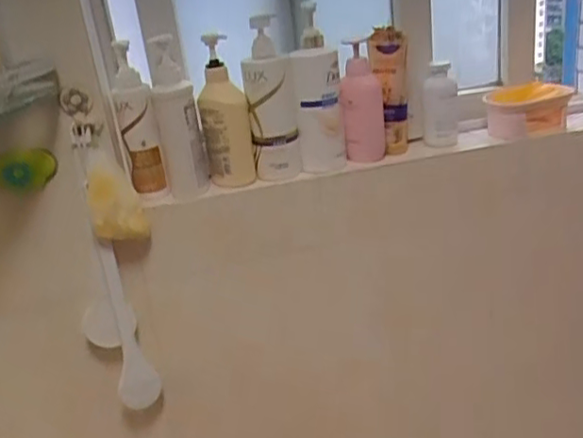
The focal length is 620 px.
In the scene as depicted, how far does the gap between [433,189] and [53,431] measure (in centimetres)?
75.5

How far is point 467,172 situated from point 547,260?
0.37 metres

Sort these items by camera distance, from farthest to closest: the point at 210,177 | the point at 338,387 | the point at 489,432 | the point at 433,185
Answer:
the point at 489,432 → the point at 338,387 → the point at 433,185 → the point at 210,177

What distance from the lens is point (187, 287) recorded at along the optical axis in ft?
3.36

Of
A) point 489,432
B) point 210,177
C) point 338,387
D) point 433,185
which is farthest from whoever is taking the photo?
point 489,432

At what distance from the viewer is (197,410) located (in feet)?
3.76

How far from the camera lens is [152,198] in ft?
2.94

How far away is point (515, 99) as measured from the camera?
91.7 centimetres

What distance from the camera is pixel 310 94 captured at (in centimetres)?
82.0

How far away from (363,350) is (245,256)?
0.43m

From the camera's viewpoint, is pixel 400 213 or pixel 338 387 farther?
pixel 338 387

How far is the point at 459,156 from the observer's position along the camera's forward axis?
3.224 feet

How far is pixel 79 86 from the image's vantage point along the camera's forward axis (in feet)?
2.61

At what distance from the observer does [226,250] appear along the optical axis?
39.42 inches

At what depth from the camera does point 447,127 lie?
100.1 cm

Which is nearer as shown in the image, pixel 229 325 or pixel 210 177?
pixel 210 177

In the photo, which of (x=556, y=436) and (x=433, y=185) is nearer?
(x=433, y=185)

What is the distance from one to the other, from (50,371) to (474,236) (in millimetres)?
786

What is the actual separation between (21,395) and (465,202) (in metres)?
0.81

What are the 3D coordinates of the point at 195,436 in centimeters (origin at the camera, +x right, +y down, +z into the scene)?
(-18.4, 41.7, 118.3)

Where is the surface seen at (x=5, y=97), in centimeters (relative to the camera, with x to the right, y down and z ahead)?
(-34.2, -14.5, 73.6)

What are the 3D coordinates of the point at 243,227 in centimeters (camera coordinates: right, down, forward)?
(-7.5, 1.4, 97.3)

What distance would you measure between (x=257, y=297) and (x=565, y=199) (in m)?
0.59
